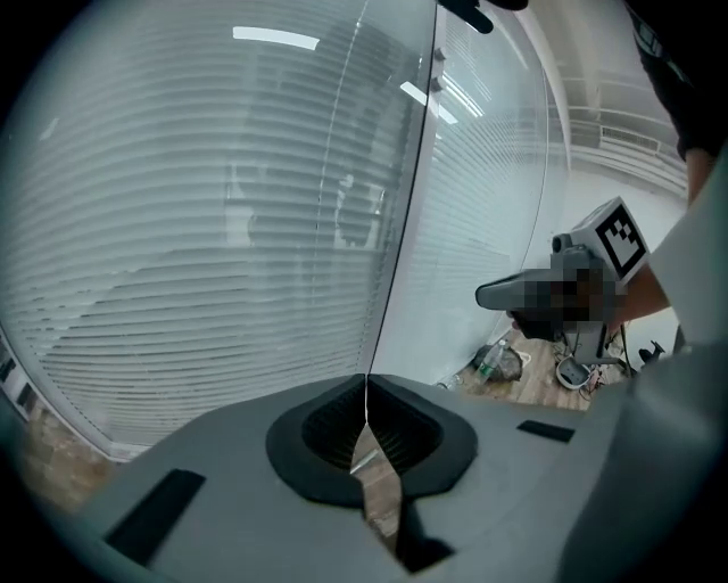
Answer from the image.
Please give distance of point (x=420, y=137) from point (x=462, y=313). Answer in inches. 25.5 in
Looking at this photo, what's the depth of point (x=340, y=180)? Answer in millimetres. 238 mm
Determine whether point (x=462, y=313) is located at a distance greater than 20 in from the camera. Yes
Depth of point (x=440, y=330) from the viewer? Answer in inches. 24.8 in
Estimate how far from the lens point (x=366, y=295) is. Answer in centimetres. 37.0 cm
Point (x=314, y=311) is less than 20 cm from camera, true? No
